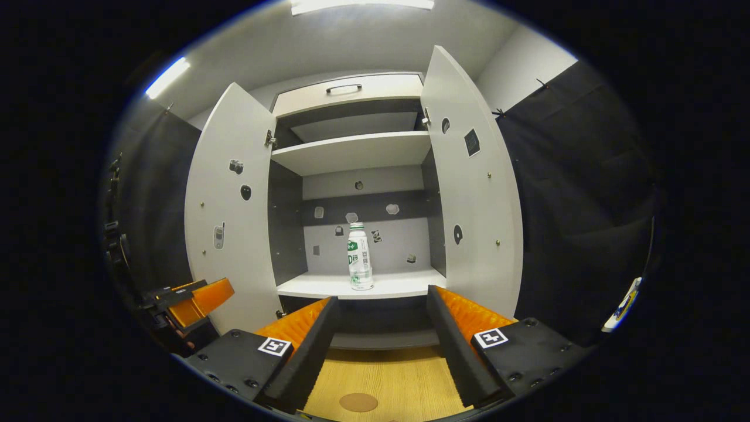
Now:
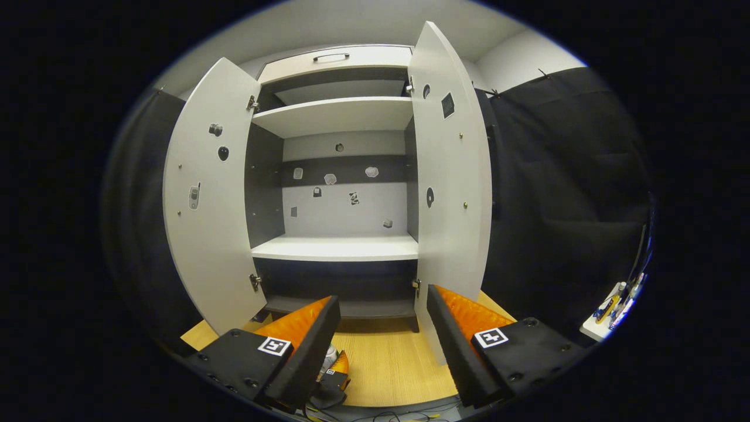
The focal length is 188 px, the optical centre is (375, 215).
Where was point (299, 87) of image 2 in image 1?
[314, 123]
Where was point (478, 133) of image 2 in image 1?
[506, 171]
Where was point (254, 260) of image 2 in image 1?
[280, 298]
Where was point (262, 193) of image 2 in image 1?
[285, 233]
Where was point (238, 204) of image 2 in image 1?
[262, 243]
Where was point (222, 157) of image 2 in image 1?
[245, 196]
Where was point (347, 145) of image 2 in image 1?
[366, 182]
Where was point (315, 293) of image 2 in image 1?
[341, 330]
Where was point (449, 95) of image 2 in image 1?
[472, 131]
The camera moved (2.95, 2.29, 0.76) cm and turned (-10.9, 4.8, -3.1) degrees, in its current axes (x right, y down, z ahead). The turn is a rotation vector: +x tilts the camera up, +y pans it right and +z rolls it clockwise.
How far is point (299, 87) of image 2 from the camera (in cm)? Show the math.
In image 1: (314, 123)
Lens distortion: too large to triangulate
Depth ~ 50.1 cm
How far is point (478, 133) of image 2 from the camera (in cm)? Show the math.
In image 1: (506, 171)
Lens distortion: too large to triangulate
Depth ~ 17.8 cm
